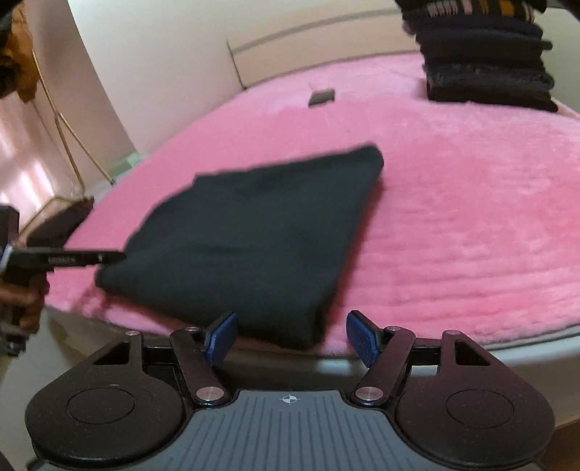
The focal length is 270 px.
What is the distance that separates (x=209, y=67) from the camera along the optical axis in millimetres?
1392

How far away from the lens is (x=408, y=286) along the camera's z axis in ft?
0.610

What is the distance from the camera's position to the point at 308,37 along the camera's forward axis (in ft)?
4.797

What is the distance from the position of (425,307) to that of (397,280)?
0.105 ft

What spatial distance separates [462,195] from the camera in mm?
241

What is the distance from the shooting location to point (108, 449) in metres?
0.032

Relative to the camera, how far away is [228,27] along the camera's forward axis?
1472 millimetres

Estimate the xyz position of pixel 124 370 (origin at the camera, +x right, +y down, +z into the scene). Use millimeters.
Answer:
(-44, 33, 59)

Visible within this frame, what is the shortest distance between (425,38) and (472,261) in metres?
0.529

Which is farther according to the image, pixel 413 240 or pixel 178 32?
pixel 178 32

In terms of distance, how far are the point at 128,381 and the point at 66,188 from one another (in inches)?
59.55

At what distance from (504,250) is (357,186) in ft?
0.482

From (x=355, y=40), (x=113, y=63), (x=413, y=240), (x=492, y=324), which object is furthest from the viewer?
(x=355, y=40)

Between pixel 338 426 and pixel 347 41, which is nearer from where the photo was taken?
pixel 338 426

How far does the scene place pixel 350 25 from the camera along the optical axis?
1.332 metres

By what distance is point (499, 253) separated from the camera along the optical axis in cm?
17.7

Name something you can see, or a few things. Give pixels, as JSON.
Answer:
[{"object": "gold wire stand", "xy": [65, 137]}]

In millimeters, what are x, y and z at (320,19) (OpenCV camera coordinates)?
(250, -1586, 1348)
